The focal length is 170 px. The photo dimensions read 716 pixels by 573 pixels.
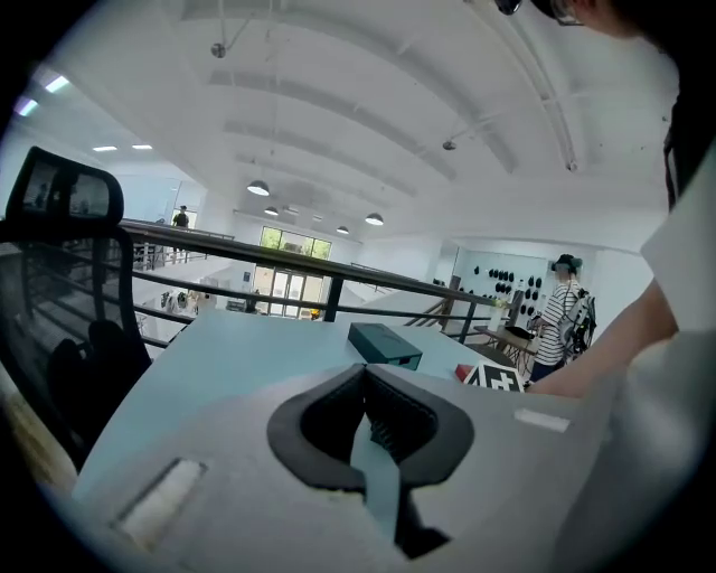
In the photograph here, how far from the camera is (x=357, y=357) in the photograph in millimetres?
512

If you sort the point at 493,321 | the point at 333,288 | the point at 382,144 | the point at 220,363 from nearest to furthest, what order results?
the point at 220,363 < the point at 333,288 < the point at 493,321 < the point at 382,144

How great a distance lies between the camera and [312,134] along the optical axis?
300.1 cm

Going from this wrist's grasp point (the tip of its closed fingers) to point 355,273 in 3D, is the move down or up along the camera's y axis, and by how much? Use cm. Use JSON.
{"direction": "up", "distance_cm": 10.6}

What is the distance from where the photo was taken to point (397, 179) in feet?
13.524

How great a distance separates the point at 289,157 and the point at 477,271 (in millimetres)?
6323

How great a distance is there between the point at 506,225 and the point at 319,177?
16.549 ft

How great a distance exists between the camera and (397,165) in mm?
3577

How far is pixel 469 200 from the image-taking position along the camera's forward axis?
346.9cm

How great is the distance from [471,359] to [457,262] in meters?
5.067

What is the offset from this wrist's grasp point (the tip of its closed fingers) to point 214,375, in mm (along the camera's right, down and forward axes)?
(-317, 143, 157)

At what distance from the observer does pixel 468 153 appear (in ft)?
8.048

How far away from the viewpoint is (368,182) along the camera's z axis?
4.526 meters

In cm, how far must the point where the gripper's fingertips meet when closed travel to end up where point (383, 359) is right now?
36.4

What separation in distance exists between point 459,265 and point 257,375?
5.751 m

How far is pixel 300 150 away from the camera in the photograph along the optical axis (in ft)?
11.208

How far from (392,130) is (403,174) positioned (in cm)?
137.8

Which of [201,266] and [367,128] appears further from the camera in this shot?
[201,266]

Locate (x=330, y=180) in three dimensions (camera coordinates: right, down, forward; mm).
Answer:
(-873, -3144, 4647)

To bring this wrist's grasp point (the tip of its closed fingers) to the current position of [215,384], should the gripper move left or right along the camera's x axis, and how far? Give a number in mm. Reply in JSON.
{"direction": "left", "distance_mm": 297}

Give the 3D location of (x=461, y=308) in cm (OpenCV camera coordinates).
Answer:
(297.1, 71.9, 444.9)

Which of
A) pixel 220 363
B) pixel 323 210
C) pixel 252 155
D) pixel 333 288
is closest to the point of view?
pixel 220 363

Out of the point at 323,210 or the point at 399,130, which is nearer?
the point at 399,130

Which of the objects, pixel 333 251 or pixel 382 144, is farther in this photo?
pixel 333 251

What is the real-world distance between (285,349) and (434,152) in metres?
4.174

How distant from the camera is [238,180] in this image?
4.376 metres

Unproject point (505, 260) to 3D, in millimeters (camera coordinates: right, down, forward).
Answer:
(4128, -665, 3887)
